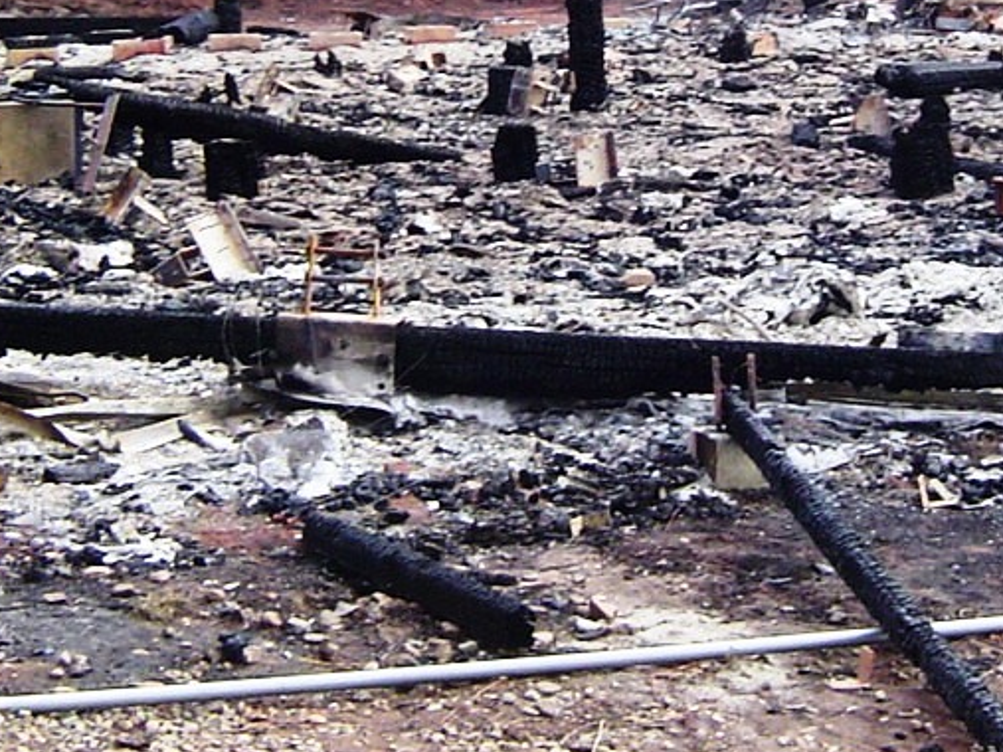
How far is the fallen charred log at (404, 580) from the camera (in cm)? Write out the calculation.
Edge pixels: (300, 525), (534, 638)
Physical size ≈ 44.1 cm
Apparent size = sqrt((534 - 300)^2 + (638 - 525)^2) = 260 px
Focal length ≈ 2260 px
Depth = focal length * physical size / apparent size = 2260 * 44.1 / 260 = 383.3 cm
